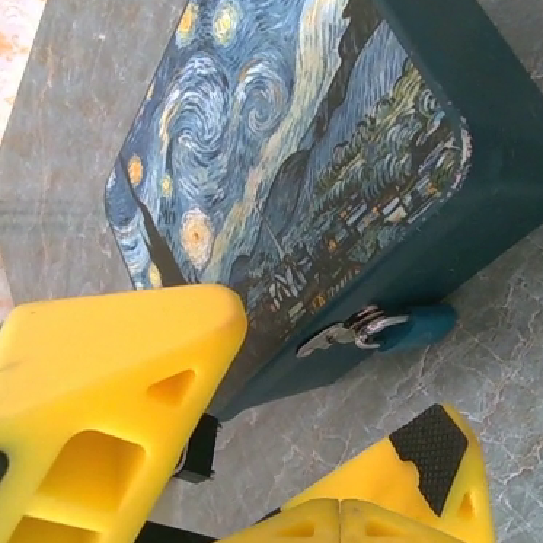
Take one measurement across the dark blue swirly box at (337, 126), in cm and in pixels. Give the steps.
Real span ≈ 18.3 cm
Edges: (129, 273), (489, 20)
Apparent span = √((489 - 129)² + (273 - 20)²) = 440 px
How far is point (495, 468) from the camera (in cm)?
22.5
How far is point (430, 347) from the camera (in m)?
0.240
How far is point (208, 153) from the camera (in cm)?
20.7
